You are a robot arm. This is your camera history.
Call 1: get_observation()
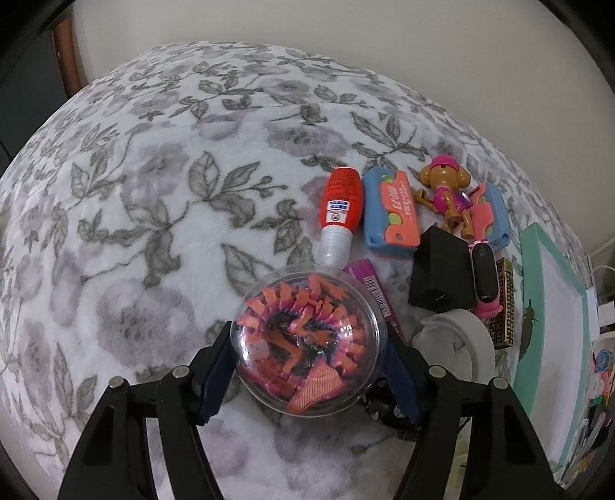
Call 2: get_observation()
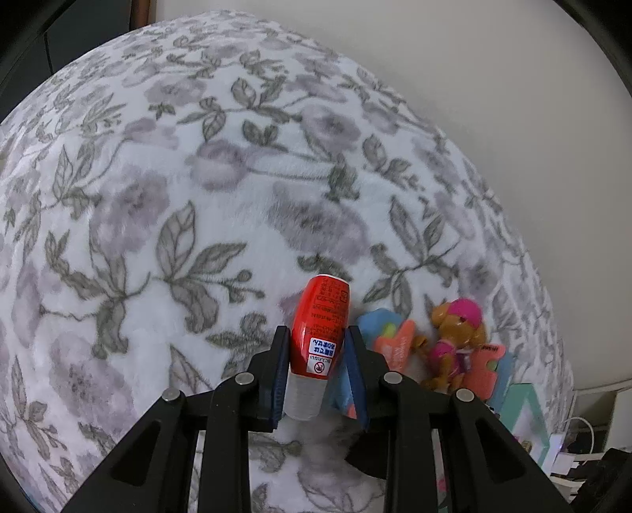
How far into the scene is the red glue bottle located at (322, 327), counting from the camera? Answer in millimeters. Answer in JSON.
{"estimate_mm": 112}

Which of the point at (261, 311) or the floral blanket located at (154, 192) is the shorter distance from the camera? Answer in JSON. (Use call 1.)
{"estimate": "point at (261, 311)"}

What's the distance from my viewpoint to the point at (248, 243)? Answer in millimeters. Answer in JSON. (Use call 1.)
{"estimate_mm": 144}

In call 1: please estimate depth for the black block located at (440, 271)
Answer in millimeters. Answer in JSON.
{"estimate_mm": 128}

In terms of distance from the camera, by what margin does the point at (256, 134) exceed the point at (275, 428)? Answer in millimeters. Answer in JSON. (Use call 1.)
{"estimate_mm": 77}

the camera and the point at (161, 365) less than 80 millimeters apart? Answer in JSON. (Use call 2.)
{"estimate": false}

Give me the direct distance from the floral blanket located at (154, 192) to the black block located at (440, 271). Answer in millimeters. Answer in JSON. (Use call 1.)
{"estimate_mm": 206}

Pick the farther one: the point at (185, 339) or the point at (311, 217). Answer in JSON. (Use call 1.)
{"estimate": "point at (311, 217)"}

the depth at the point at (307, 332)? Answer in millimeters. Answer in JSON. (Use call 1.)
{"estimate_mm": 101}

